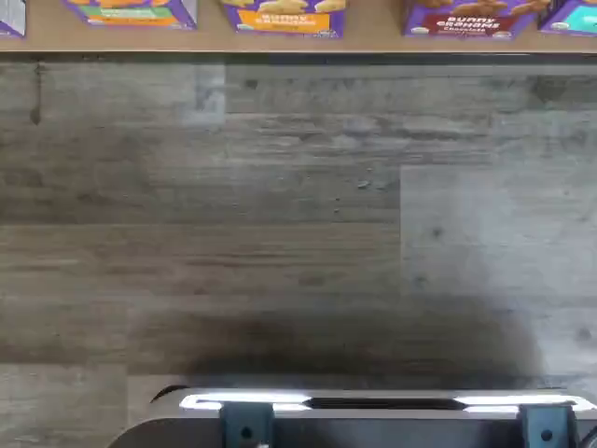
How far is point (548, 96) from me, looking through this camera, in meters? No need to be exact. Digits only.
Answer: 0.79
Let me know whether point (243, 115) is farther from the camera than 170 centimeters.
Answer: No
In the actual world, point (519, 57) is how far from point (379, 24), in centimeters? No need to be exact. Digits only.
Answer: 21
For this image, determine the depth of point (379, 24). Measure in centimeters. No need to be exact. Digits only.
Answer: 72
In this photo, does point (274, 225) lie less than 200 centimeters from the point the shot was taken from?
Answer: Yes
